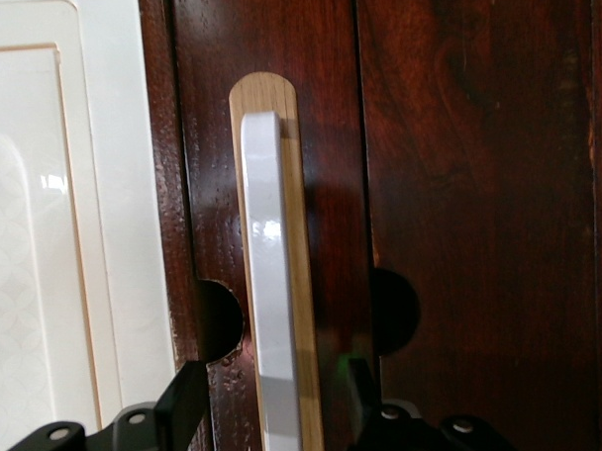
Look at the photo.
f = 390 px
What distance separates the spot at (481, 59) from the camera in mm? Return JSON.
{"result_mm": 163}
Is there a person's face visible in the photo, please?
No, there isn't.
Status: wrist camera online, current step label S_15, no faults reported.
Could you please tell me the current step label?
The current step label is S_15.
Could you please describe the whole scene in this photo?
A white bar on a pale wood backing stands upright in front of dark reddish-brown wooden panels with rounded cutouts. A glossy white panel with raised trim is on the left. Black gripper fingers reach in from the bottom edge.
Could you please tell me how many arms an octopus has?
Eight arms.
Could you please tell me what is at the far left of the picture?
It is a glossy white panel with raised, gold-toned trim.
